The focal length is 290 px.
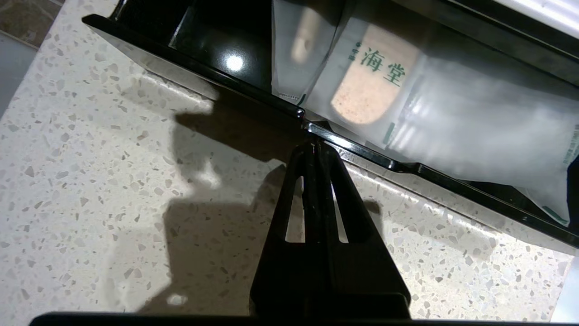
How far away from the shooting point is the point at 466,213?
14.8cm

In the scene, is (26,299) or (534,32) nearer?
(534,32)

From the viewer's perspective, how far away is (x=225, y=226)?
0.16 m

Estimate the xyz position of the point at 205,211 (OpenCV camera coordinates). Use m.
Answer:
(-0.044, 0.023, 0.156)

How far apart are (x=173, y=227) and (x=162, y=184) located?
0.02m

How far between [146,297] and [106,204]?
0.05 metres

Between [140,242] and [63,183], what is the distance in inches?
2.03

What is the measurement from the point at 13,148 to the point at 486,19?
221 mm

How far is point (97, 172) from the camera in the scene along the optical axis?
0.15 meters

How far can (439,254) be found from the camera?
0.523ft

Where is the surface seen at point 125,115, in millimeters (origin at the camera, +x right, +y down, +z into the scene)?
(-88, -29, 157)

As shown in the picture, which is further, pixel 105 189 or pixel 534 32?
pixel 105 189

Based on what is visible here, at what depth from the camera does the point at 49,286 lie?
0.495 ft

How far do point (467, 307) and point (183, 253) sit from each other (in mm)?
155

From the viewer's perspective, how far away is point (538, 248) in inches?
6.36

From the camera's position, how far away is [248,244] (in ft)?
0.51

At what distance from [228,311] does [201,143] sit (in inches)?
3.53

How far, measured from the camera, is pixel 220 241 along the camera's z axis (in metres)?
0.15

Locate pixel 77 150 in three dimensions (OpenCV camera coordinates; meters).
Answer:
(-0.112, -0.010, 0.155)

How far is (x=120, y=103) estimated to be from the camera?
157mm
